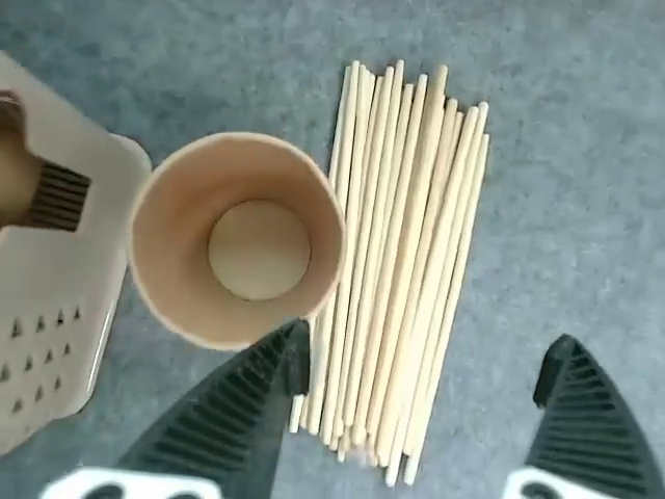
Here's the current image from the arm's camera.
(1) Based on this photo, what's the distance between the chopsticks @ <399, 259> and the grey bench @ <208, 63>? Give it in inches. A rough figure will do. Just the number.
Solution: 6
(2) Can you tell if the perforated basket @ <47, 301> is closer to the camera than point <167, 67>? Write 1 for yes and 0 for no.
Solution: 1
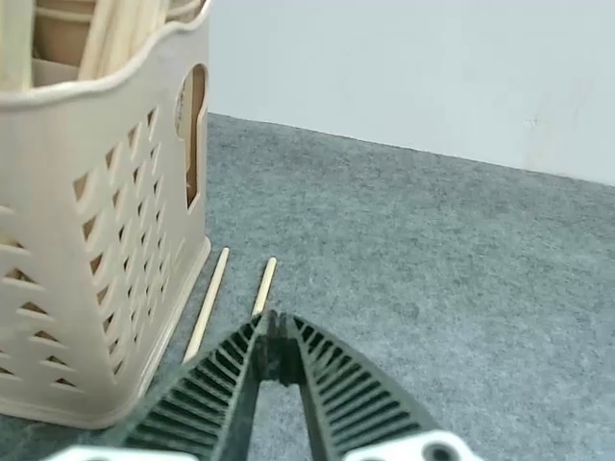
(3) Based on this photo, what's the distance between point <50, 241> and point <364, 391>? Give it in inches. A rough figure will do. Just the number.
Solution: 5
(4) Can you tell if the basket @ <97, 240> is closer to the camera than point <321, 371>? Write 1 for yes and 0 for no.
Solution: 0
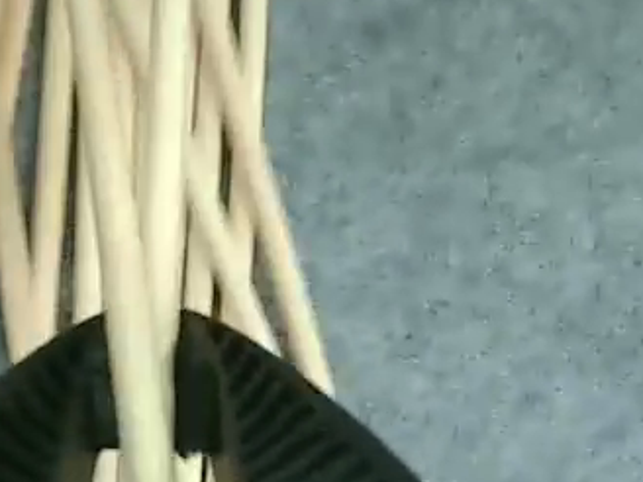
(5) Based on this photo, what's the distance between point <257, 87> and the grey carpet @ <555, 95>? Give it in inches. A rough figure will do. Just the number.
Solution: 3
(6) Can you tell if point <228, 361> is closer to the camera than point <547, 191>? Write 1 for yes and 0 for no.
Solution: 1
